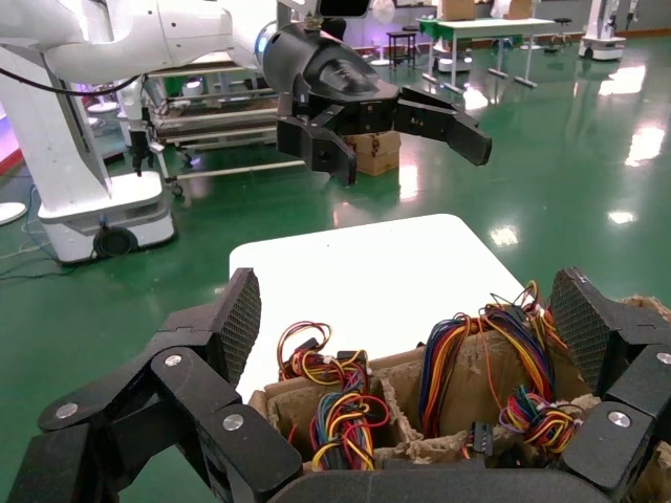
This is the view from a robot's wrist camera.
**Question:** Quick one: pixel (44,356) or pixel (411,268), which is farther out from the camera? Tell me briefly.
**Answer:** Farther: pixel (44,356)

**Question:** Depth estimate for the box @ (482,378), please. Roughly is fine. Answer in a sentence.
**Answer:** It's about 0.4 m away.

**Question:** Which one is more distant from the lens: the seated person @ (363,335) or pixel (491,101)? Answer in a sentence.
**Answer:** I don't see any seated person in this image.

